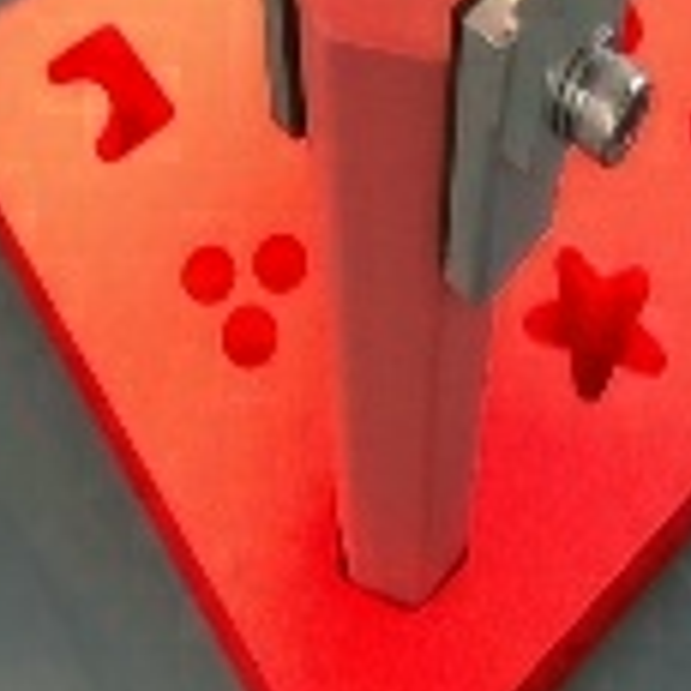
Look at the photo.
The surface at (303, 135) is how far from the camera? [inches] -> roughly 5.9 inches
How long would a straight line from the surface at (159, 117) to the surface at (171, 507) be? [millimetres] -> roughly 112 millimetres
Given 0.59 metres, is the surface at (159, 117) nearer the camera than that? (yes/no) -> yes
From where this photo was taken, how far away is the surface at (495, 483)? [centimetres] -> roughly 23.6 centimetres
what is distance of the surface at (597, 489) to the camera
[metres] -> roughly 0.234 metres
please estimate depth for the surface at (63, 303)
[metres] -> roughly 0.261 metres
